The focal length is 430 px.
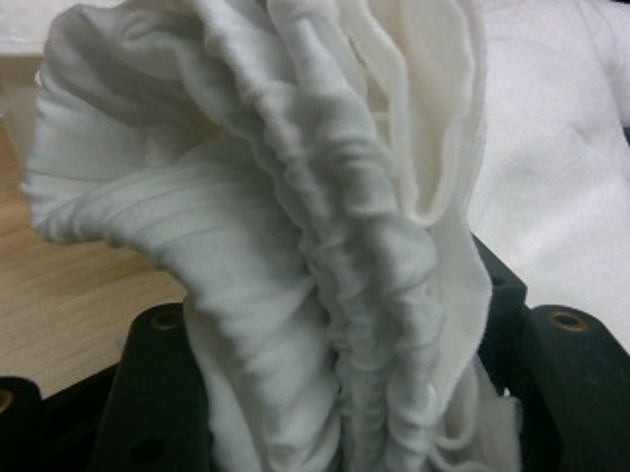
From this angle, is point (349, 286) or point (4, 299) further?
point (4, 299)

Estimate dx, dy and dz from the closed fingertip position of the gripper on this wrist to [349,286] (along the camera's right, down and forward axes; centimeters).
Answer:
(-0.1, 0.0, -5.1)

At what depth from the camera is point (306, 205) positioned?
6.4 cm

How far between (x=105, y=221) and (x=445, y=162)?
0.06 meters

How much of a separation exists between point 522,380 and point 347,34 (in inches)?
2.42

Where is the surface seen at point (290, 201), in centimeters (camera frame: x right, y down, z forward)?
(-0.4, -0.5, 6.7)

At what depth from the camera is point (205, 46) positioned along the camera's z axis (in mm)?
62

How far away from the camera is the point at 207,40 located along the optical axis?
0.202 ft

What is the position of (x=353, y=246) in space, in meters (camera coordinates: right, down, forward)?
(0.006, 0.002, 0.062)

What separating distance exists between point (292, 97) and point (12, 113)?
0.12 m

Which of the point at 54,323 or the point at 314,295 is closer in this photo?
the point at 314,295

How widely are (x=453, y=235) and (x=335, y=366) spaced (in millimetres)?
28

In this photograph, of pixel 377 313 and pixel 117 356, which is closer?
pixel 377 313

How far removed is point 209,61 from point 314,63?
0.02 meters

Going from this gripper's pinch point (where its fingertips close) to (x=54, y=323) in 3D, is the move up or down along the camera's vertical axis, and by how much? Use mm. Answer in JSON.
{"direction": "down", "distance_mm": 25}

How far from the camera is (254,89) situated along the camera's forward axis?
0.199 ft

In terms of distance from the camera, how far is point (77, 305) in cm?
16.1

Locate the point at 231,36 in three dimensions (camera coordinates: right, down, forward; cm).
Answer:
(-1.2, -2.8, 6.0)

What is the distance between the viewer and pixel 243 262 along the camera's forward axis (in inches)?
2.81

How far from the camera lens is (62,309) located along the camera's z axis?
0.16 meters

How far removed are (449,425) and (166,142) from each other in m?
0.07

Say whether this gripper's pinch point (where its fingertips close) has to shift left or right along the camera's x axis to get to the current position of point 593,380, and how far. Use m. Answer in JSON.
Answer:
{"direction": "right", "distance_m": 0.034}

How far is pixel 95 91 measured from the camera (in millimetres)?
73

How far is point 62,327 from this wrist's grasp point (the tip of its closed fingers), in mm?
111

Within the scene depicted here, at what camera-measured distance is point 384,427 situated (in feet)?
0.22
